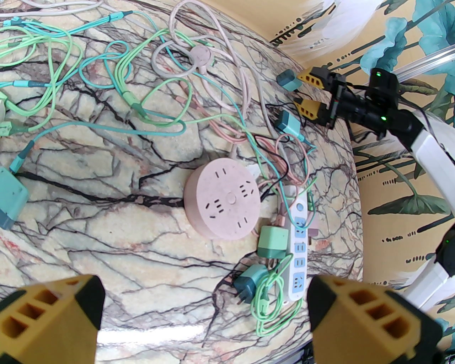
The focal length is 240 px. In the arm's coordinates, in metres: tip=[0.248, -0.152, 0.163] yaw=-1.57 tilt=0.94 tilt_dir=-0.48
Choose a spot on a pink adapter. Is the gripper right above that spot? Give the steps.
Pink adapter: at (221, 200)
Where the gripper would land: (112, 262)
Gap right in the image: about 0.116 m
Gap up in the image: about 0.074 m
Image right, in the arm's axes = (cos(yaw), sin(yaw)) = (cos(-1.57), sin(-1.57)) = (0.001, -1.000)
Image up, in the arm's axes = (-sin(yaw), cos(yaw)) = (1.000, 0.001)
Move = gap right * image right + gap up * image up = 0.116 * (0.001, -1.000) + 0.074 * (1.000, 0.001) = (0.074, -0.116) m
Goal = tip + move = (0.248, -0.152) + (0.074, -0.116) = (0.322, -0.268) m
Length of the move = sqrt(0.074^2 + (-0.116)^2) = 0.138 m
Lined up (within 0.02 m)? 0.138 >= 0.02, so no
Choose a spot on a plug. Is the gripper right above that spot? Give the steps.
Plug: at (245, 284)
Where the gripper would land: (112, 262)
Gap right in the image: about 0.159 m
Gap up in the image: about -0.030 m
Image right, in the arm's axes = (cos(yaw), sin(yaw)) = (cos(-1.57), sin(-1.57)) = (0.001, -1.000)
Image up, in the arm's axes = (-sin(yaw), cos(yaw)) = (1.000, 0.001)
Move = gap right * image right + gap up * image up = 0.159 * (0.001, -1.000) + (-0.030) * (1.000, 0.001) = (-0.030, -0.159) m
Goal = tip + move = (0.248, -0.152) + (-0.030, -0.159) = (0.218, -0.311) m
Length of the move = sqrt((-0.030)^2 + (-0.159)^2) = 0.162 m
Lined up (within 0.02 m)? 0.162 >= 0.02, so no
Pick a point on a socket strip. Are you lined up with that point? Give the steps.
Socket strip: at (294, 276)
Where the gripper would land: (112, 262)
Gap right in the image: about 0.258 m
Gap up in the image: about -0.031 m
Image right, in the arm's axes = (cos(yaw), sin(yaw)) = (cos(-1.57), sin(-1.57)) = (0.001, -1.000)
Image up, in the arm's axes = (-sin(yaw), cos(yaw)) = (1.000, 0.001)
Move = gap right * image right + gap up * image up = 0.258 * (0.001, -1.000) + (-0.031) * (1.000, 0.001) = (-0.031, -0.258) m
Goal = tip + move = (0.248, -0.152) + (-0.031, -0.258) = (0.217, -0.410) m
Length of the move = sqrt((-0.031)^2 + (-0.258)^2) = 0.260 m
Lined up (within 0.02 m)? 0.260 >= 0.02, so no
